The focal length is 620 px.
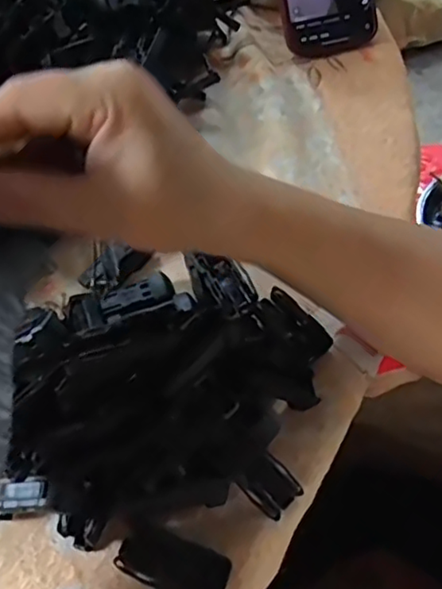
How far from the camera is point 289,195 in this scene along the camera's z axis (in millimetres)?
269

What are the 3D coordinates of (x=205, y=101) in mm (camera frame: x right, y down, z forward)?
(-11, -143, 450)

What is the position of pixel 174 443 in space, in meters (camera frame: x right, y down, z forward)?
(-0.019, 0.062, 0.260)

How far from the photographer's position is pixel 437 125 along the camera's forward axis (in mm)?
1653

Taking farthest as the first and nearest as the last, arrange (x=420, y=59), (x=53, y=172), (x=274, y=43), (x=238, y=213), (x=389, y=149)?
(x=420, y=59)
(x=274, y=43)
(x=389, y=149)
(x=238, y=213)
(x=53, y=172)

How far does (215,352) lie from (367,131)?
0.236 meters

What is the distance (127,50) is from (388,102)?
18.9 cm

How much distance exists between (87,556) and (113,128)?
0.182m

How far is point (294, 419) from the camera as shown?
0.303m

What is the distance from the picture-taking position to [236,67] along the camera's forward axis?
18.49 inches

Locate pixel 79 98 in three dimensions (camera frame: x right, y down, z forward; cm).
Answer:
(-4.9, -6.8, 21.3)

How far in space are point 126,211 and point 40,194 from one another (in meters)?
0.030

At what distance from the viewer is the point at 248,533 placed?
275 millimetres

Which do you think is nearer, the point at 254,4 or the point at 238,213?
the point at 238,213

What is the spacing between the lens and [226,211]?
24.3 cm

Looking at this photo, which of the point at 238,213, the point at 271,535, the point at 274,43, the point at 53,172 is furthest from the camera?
the point at 274,43

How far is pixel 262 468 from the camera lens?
0.897 feet

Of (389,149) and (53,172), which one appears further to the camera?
(389,149)

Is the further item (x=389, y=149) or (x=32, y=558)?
(x=389, y=149)

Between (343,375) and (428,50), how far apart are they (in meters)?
1.767

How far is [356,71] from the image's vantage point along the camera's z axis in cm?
46.6

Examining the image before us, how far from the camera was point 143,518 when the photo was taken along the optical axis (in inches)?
10.65

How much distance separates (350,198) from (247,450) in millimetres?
190
